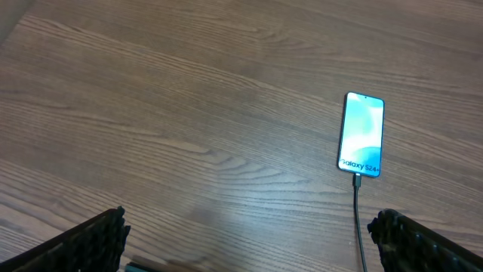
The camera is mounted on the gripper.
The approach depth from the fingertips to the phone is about three hundred fifty-four millimetres.
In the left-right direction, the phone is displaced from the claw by two hundred twenty-eight millimetres right.
